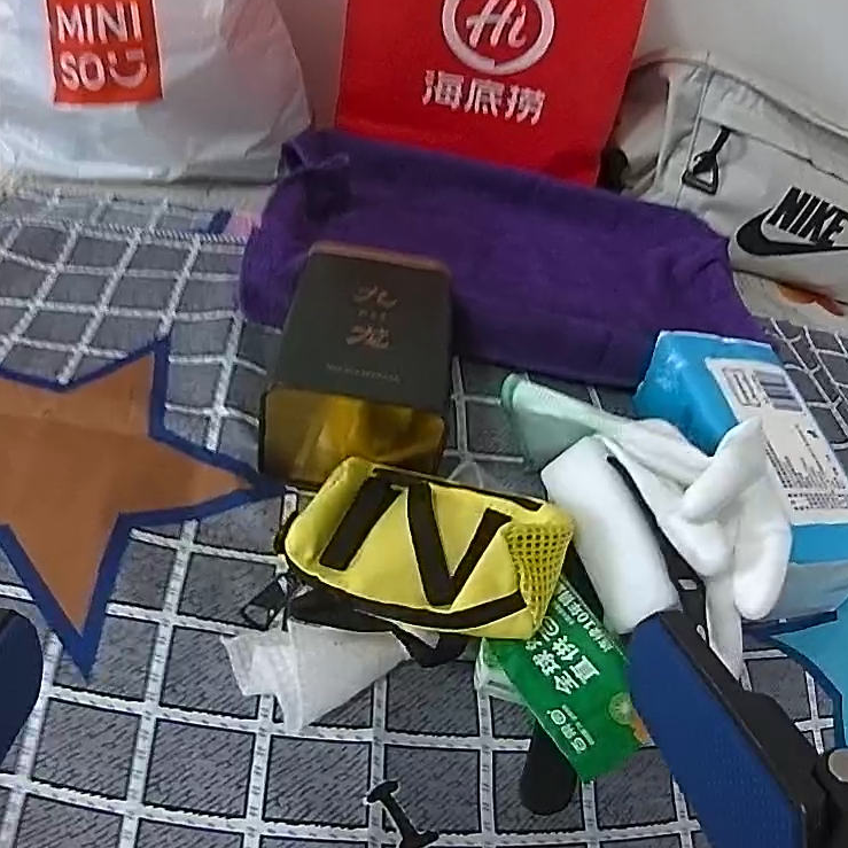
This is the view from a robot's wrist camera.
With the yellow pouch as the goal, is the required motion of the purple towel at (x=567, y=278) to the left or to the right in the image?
left

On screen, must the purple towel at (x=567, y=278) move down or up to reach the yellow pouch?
down

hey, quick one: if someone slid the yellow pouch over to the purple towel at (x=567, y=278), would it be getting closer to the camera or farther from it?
farther

